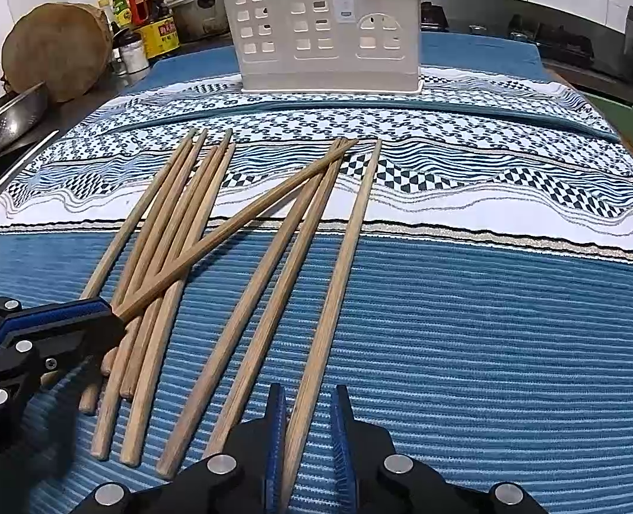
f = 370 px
Operator: What depth does the camera see the surface at (13, 328) at (centimeters)? A rough figure will do. Format: JSON
Robot: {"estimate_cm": 11}
Operator: What depth does the camera see the surface at (54, 205) at (centimeters)? A rough figure will do. Format: JSON
Robot: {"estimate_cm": 27}
Operator: What depth does the camera see the surface at (75, 286) at (centimeters)? A rough figure will do. Format: JSON
Robot: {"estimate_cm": 19}
